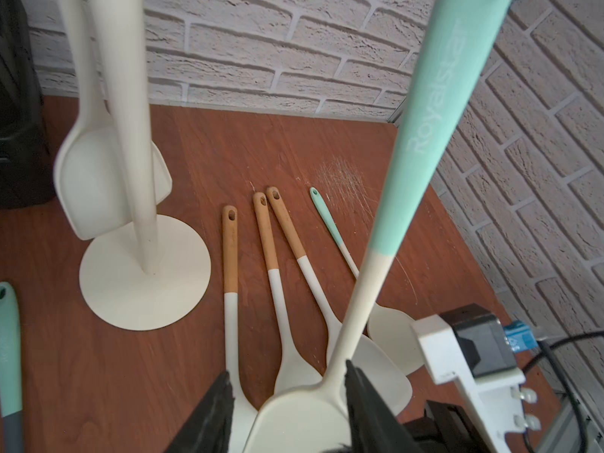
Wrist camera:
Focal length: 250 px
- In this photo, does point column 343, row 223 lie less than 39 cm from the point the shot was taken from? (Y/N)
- N.
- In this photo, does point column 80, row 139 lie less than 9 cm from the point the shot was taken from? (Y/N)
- N.
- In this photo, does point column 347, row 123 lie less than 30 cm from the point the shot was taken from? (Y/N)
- N.
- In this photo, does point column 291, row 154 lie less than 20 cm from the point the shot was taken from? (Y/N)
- N.
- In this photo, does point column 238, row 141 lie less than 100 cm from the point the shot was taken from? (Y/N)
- Y.
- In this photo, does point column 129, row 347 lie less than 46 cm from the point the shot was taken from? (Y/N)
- Y.
